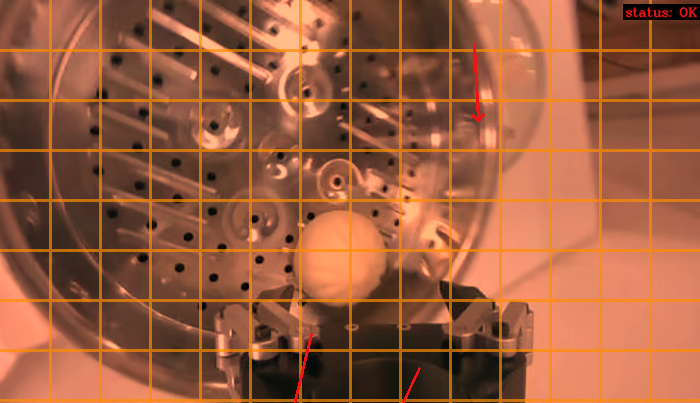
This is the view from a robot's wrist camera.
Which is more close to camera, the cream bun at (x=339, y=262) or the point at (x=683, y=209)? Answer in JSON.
{"result": "cream bun at (x=339, y=262)"}
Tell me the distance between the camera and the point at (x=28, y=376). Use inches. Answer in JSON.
{"result_in": 13.5}
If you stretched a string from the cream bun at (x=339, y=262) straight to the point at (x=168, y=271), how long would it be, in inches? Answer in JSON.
{"result_in": 4.7}
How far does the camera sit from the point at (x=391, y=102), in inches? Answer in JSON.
{"result_in": 11.9}
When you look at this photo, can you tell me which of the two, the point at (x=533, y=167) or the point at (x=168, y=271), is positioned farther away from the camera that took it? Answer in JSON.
{"result": "point at (x=533, y=167)"}
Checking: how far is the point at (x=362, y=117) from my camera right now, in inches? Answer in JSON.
{"result_in": 11.5}
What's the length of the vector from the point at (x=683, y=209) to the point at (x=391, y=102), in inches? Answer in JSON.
{"result_in": 26.4}
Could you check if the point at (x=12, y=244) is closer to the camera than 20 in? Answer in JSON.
{"result": true}
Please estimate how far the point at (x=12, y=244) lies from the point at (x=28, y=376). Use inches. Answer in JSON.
{"result_in": 11.0}
